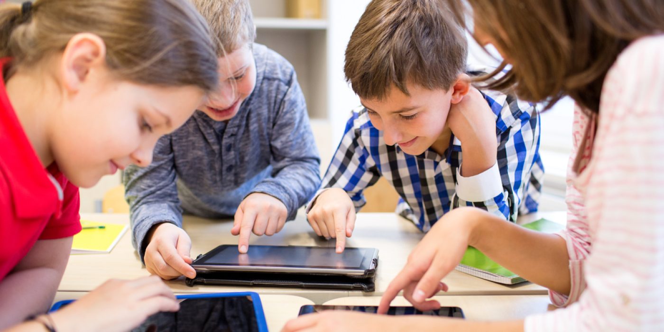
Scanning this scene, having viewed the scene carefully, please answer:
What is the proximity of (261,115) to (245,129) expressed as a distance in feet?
0.18

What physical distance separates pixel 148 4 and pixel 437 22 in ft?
1.87

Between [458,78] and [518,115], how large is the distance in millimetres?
186

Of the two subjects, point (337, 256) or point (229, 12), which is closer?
point (337, 256)

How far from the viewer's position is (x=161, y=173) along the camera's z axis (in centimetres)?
120

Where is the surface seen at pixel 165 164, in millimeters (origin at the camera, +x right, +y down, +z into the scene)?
(-382, -4, 1229)

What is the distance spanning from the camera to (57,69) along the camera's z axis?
602mm

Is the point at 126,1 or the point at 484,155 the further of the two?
the point at 484,155

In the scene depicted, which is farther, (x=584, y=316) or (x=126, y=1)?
(x=126, y=1)

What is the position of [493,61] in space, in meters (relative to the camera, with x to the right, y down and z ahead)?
(0.23, -0.15, 0.78)

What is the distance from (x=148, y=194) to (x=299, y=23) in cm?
127

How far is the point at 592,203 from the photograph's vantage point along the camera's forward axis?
19.5 inches

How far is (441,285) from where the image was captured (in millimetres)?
682

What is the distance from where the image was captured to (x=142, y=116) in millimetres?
637

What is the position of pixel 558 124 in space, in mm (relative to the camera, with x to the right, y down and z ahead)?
(938, -170, 2217)

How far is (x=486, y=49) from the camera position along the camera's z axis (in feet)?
2.35

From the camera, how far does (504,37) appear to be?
592 mm

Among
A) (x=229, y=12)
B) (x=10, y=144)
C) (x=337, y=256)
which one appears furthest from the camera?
(x=229, y=12)

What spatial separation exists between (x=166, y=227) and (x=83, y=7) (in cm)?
45

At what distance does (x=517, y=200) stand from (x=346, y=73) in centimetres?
43

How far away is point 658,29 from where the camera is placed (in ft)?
1.62

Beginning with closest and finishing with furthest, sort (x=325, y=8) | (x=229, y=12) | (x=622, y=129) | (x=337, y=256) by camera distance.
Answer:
(x=622, y=129) → (x=337, y=256) → (x=229, y=12) → (x=325, y=8)

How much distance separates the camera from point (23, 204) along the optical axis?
59cm
